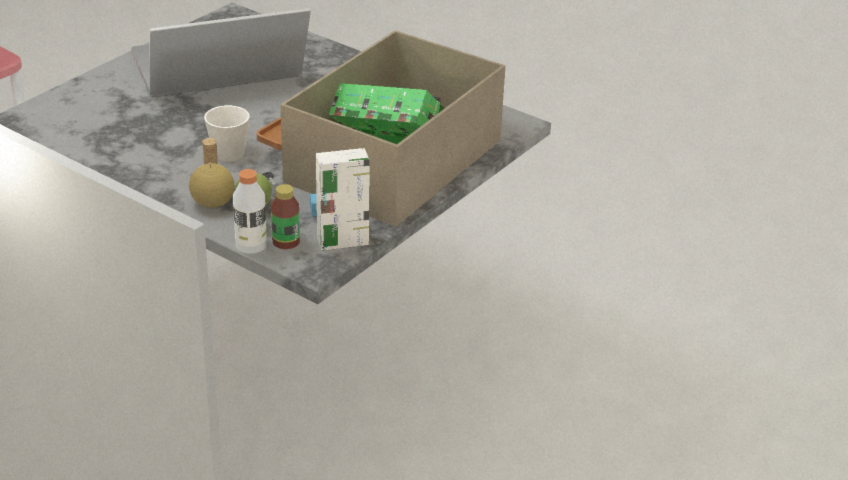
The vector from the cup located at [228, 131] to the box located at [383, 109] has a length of 1.0 feet.
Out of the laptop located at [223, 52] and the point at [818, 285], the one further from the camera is the point at [818, 285].
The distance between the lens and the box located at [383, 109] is 8.7 feet.
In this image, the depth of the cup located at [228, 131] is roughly 8.8 feet.
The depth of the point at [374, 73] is 9.3 feet.
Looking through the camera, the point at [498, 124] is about 9.2 feet away.
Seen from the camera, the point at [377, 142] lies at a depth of 8.2 feet.
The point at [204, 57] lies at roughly 9.4 feet from the camera.
